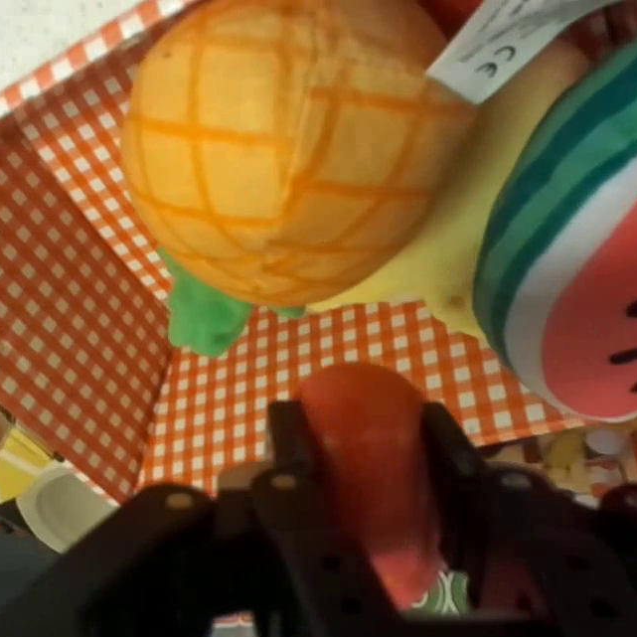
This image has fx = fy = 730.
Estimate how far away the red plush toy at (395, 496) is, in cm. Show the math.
True size ≈ 5.1 cm
Opposite edges: (347, 364), (429, 587)
Size in the image = √((429 − 347)² + (587 − 364)²) = 238 px
Distance from the camera = focal length × true size / size in the image = 730 × 5.1 / 238 = 15.6 cm
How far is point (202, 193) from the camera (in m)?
0.169
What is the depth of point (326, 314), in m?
0.318
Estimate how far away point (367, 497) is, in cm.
14.8
